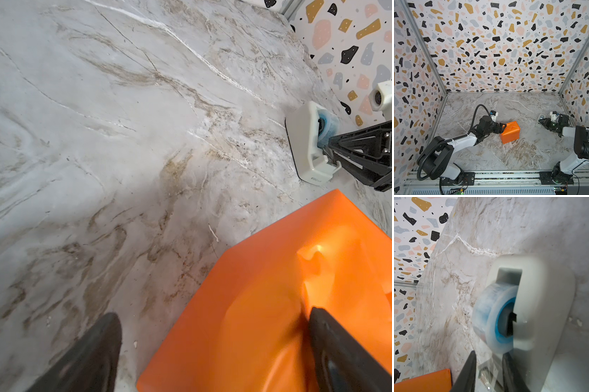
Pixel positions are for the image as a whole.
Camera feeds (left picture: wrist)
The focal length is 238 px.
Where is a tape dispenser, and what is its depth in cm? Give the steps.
Pixel: (307, 143)
Opposite edges: (311, 101), (315, 184)
Size in pixels = sqrt((315 - 311)**2 + (184 - 101)**2) = 83 px
Physical size ~ 12.1 cm
Distance = focal length * physical size / size in pixels = 238 * 12.1 / 83 = 34.7 cm
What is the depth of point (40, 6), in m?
0.250
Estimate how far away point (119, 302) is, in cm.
17.6
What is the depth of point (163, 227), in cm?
21.7
